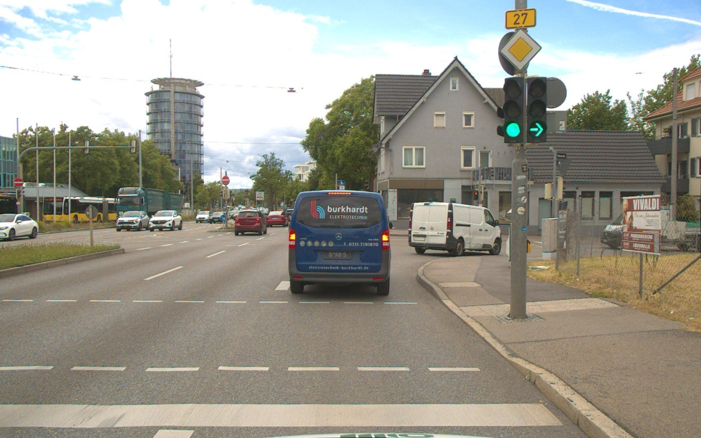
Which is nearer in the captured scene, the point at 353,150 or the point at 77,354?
the point at 77,354

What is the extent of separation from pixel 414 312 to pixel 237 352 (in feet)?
12.1

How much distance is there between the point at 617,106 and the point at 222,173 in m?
32.8

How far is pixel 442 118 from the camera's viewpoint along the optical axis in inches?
1721

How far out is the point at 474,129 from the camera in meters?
43.8

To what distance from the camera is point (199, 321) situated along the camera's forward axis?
8.27 metres

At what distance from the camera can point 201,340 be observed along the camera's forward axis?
23.4 ft

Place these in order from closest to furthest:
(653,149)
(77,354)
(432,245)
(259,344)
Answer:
(77,354), (259,344), (432,245), (653,149)

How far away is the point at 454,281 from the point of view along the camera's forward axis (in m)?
12.1

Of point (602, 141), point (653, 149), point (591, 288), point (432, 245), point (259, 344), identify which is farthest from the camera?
point (653, 149)

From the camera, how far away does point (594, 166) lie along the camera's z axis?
41.1 metres

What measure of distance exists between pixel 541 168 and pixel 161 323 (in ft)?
120

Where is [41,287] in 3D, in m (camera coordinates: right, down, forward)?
(-6.14, 1.34, 11.50)

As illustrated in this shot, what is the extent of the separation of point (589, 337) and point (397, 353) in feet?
7.77

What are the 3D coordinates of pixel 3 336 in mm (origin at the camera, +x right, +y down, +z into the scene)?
(-4192, 1369, 6997)

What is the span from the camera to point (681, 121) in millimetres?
45947

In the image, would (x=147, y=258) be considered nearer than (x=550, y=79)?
No

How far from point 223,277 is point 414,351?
25.7 feet

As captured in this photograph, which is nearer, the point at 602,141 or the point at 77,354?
the point at 77,354

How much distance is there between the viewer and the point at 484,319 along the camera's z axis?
332 inches

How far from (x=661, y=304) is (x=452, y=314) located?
3015 mm

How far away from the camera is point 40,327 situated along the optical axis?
7759 millimetres

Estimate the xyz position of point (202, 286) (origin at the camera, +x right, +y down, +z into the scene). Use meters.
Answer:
(-3.14, 1.38, 12.01)
